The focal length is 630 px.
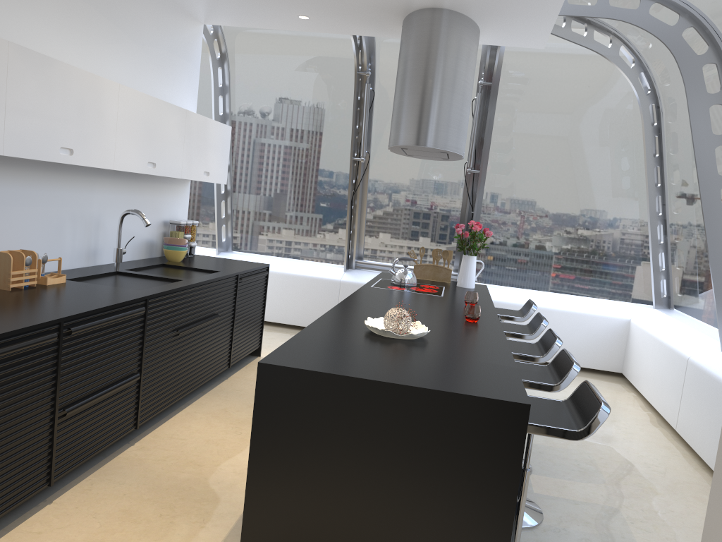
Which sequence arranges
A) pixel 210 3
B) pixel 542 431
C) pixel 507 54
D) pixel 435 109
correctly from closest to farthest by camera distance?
pixel 542 431 → pixel 435 109 → pixel 210 3 → pixel 507 54

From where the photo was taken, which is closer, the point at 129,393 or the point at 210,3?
the point at 129,393

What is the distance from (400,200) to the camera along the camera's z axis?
22.9 ft

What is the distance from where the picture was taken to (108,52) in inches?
165

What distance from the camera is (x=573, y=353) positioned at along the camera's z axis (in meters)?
6.56

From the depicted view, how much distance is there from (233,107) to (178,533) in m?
5.22

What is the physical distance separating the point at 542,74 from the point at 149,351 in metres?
4.64

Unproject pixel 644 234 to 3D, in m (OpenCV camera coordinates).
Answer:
(3.00, -0.38, 6.62)

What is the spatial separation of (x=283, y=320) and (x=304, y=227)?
112cm

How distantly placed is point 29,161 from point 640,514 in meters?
3.91

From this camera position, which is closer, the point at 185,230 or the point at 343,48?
the point at 185,230

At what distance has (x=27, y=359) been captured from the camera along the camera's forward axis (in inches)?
99.4

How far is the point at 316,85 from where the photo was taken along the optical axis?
21.9 ft

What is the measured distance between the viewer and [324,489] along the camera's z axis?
235 cm

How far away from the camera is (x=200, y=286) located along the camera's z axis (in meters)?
4.16

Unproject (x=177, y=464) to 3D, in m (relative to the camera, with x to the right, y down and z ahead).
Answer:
(-0.98, 1.03, 3.34)

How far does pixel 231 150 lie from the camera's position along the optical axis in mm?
7139

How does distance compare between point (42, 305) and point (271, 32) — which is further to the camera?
point (271, 32)

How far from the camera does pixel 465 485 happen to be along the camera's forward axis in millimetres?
2267

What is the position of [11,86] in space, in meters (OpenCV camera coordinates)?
(-1.61, -0.85, 2.88)

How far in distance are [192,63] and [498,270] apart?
3872 millimetres

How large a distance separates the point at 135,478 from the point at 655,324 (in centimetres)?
484

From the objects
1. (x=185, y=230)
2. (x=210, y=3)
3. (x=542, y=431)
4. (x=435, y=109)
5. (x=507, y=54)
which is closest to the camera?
(x=542, y=431)
